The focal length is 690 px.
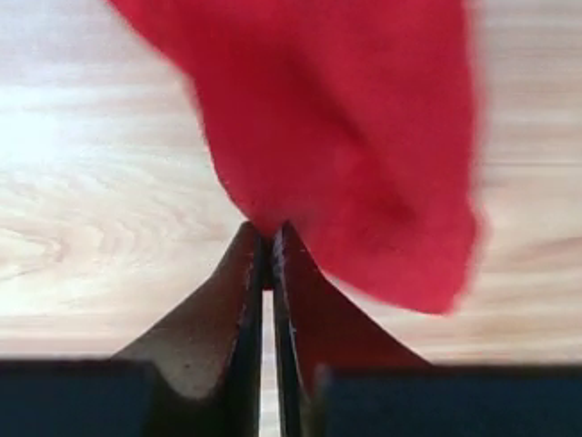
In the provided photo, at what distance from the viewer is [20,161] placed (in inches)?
7.65

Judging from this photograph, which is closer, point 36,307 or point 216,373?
point 216,373

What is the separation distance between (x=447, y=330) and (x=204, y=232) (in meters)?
0.091

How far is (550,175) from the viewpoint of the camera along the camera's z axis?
209 mm

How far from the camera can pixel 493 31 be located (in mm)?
182

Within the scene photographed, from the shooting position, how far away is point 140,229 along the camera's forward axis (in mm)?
210

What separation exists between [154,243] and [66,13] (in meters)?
0.075

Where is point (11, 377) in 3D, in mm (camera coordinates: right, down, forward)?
(-14, 8, 35)

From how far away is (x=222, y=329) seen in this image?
0.300 ft

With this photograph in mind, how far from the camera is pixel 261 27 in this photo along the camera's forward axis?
0.558ft

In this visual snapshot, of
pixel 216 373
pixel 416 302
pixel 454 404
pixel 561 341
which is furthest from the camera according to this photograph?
pixel 561 341

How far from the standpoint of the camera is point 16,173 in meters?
0.196

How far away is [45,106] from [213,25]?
0.053m

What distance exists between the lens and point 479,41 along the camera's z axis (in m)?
0.183

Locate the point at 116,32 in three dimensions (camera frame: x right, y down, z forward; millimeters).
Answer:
(-45, -48, 175)

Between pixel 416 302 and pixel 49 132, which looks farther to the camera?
pixel 416 302

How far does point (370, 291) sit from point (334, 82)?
0.071 m

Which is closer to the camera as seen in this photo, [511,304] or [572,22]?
[572,22]

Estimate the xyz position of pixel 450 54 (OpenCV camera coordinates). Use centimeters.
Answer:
(4.3, -4.4, 18.2)

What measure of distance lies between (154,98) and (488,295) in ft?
0.418

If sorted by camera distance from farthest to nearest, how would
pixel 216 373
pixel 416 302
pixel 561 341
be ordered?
pixel 561 341, pixel 416 302, pixel 216 373

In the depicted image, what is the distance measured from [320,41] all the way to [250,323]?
98 millimetres

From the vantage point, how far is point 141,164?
19.8 cm
